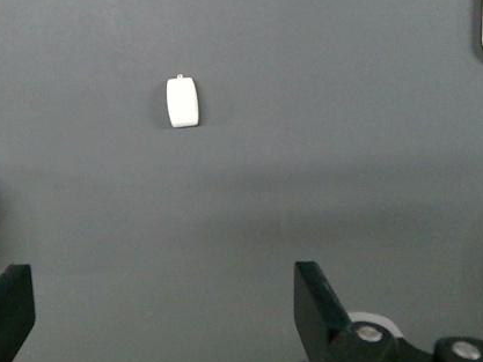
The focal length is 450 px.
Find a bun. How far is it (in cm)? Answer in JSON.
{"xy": [184, 101], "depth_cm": 56.5}
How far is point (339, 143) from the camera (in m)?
0.605
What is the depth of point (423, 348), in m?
0.646
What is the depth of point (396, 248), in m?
0.625
